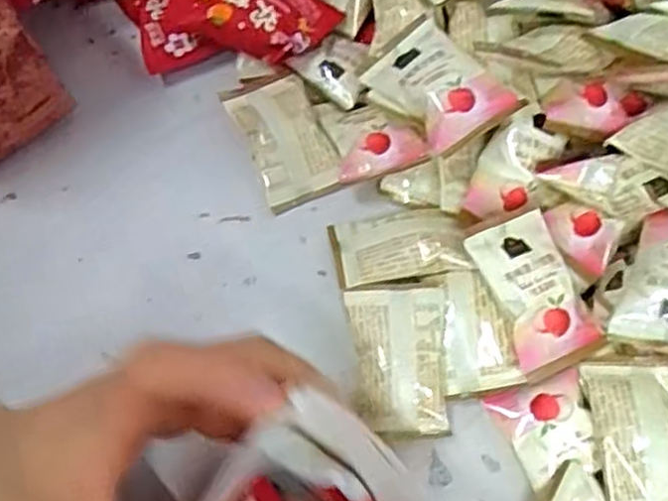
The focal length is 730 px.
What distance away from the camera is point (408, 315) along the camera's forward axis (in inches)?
12.66

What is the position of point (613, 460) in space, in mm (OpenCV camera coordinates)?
(111, 84, 288)

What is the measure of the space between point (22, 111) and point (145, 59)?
73 millimetres

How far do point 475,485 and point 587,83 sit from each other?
184mm

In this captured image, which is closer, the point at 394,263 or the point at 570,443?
the point at 570,443

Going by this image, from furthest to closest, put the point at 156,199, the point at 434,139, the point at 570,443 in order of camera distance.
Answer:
1. the point at 156,199
2. the point at 434,139
3. the point at 570,443

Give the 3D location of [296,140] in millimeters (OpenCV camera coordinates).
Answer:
(-19, -53, 367)

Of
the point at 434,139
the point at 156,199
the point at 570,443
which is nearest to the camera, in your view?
the point at 570,443

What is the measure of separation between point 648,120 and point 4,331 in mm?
304

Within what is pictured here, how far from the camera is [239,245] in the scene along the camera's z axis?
1.164 ft

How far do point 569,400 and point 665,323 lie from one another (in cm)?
4.8

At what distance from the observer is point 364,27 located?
39.6 cm

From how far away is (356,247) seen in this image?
34.3cm

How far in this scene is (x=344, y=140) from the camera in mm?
370

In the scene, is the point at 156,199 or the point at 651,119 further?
the point at 156,199

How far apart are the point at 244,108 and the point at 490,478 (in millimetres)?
214

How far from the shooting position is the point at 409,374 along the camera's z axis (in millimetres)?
310

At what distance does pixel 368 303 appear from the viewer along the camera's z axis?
32.5 cm

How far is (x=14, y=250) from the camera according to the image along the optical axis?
0.354 metres

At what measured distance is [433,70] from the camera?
33.5cm

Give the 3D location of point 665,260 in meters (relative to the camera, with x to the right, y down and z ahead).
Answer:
(0.132, 0.005, 0.297)

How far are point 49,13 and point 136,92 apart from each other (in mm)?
62

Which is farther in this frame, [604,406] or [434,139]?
[434,139]
